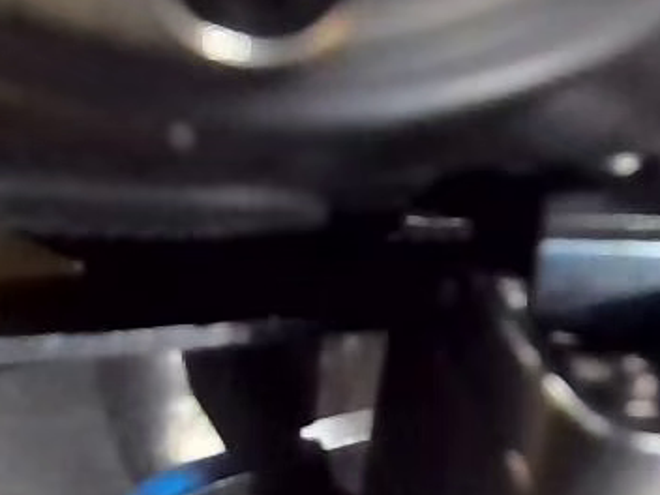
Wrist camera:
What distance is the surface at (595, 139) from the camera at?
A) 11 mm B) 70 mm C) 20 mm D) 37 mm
B) 70 mm
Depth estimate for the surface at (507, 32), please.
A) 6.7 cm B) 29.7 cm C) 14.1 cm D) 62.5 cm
A) 6.7 cm
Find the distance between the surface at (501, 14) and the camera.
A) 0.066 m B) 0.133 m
A) 0.066 m
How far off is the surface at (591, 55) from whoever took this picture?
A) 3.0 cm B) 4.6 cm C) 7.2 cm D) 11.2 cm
C) 7.2 cm
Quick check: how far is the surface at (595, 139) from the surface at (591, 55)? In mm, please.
9 mm
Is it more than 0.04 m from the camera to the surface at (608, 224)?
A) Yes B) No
A) Yes
